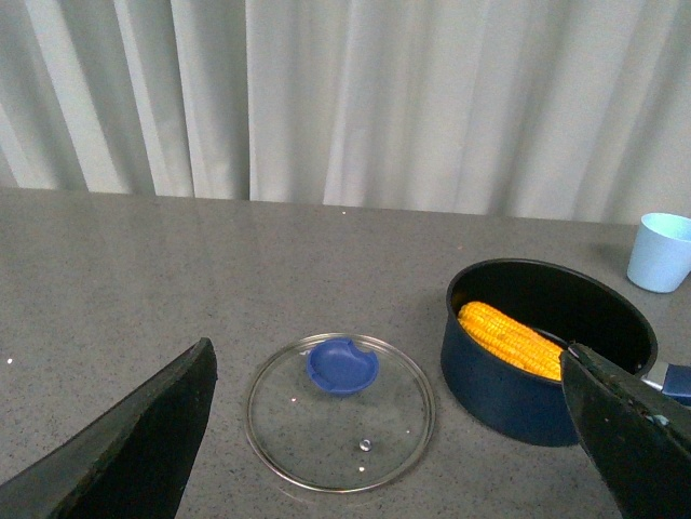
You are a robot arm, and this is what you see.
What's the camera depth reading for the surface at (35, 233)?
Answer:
approximately 65.9 centimetres
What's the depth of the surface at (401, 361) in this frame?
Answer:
approximately 43.0 centimetres
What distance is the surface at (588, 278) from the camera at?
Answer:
approximately 41.4 centimetres
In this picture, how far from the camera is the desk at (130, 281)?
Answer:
approximately 55.1 centimetres
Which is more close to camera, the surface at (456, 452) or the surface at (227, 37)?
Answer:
the surface at (456, 452)
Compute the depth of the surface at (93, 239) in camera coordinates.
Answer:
approximately 64.5 centimetres
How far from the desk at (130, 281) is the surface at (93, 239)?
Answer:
approximately 15.2 centimetres
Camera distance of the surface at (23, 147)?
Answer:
approximately 72.5 centimetres
